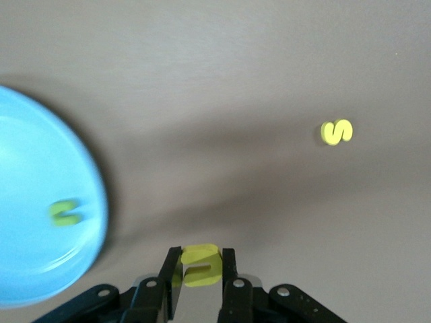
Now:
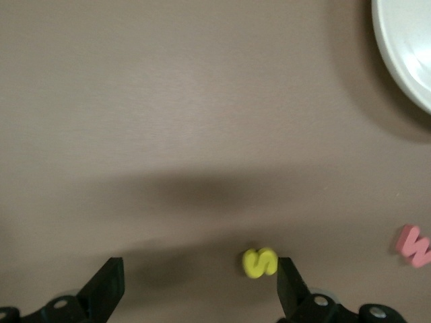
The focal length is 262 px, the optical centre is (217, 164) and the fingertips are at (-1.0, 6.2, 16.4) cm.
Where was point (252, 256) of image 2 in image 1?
[329, 125]
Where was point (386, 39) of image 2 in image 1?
out of view
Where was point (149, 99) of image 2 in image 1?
out of view
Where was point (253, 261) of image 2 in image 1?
[330, 129]
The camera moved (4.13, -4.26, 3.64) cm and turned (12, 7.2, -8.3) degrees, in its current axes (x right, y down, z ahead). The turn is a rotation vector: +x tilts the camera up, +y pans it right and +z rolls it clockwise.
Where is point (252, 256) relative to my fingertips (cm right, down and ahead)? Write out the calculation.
In image 1: (329, 125)
Lens distortion: small
Without the rotation = (329, 125) rotated by (-12, -7.2, 8.3) degrees = (292, 194)
Disparity in y = 194 − 256 = -62 px
Pixels from centre = 194 − 164 = 30 px
Depth = (focal length × move down − pixels from centre × move ahead) ÷ disparity = (262 × (-4.26) − 30 × 3.64) ÷ (-62) = (-1116.12 − 109.2) ÷ (-62) = -1225.32 ÷ (-62) = 19.8 cm
Right of the camera = (x − centre x) × depth ÷ focal length = (252 − 217) × 19.8 ÷ 262 = 2.6 cm
Down from the camera = (y − centre y) × depth ÷ focal length = (256 − 164) × 19.8 ÷ 262 = 7.0 cm
From the fingertips = (right, down, depth) − fingertips = (2.6, 7.0, 19.8) − (-1.0, 6.2, 16.4) = (3.6, 0.8, 3.4) cm
Between the fingers? no
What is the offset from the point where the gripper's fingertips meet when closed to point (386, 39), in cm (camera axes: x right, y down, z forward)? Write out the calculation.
In image 1: out of view, so can't triangulate
Depth ≈ 18.8 cm
Right of the camera ≈ 12.3 cm
Down from the camera ≈ -9.1 cm
From the fingertips = (right, down, depth) − fingertips = (12.3, -9.1, 18.8) − (-1.0, 6.2, 16.4) = (13.3, -15.3, 2.4) cm
Between the fingers? no
